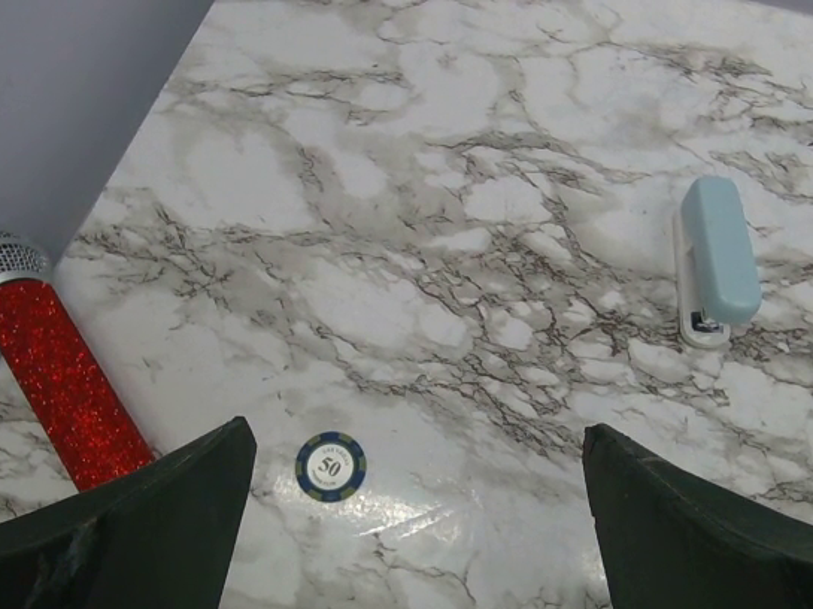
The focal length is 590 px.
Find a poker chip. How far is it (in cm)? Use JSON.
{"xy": [333, 463], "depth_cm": 33.3}
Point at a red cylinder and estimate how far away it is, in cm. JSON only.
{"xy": [100, 447], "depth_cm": 30.1}
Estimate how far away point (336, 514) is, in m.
0.32
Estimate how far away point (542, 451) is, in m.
0.34
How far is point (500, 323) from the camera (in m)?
0.37
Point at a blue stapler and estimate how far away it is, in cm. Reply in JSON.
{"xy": [716, 276], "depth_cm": 33.1}
